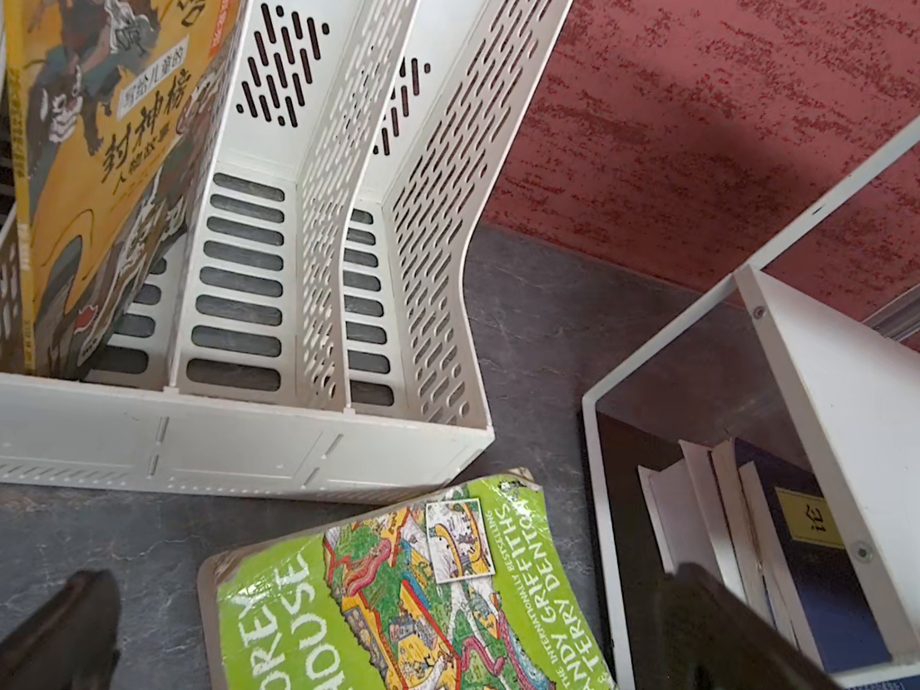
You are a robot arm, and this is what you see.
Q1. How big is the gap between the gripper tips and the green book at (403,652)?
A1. Approximately 210 millimetres

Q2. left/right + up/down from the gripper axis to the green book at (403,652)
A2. Right: 7 millimetres; down: 184 millimetres

